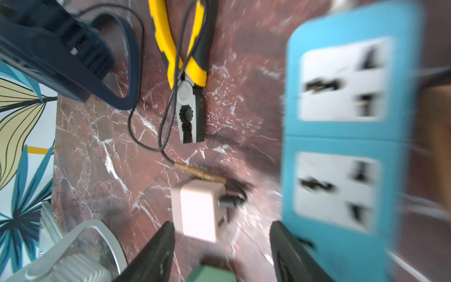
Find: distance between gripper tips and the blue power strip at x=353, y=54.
The Euclidean distance from the gripper fingertips to the blue power strip at x=353, y=54 is 109 mm.
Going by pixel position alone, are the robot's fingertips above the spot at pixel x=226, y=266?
Yes.
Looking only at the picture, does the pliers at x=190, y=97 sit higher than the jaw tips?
Yes.
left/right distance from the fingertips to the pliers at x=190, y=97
For the fingers to line up with the pliers at x=190, y=97, the hand should shift 29 mm left.
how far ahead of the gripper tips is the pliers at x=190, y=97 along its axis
To be level with the pliers at x=190, y=97, the gripper must still advance 78 mm.
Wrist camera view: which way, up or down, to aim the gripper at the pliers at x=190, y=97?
In the gripper's camera frame, the direction toward the pliers at x=190, y=97 is up.
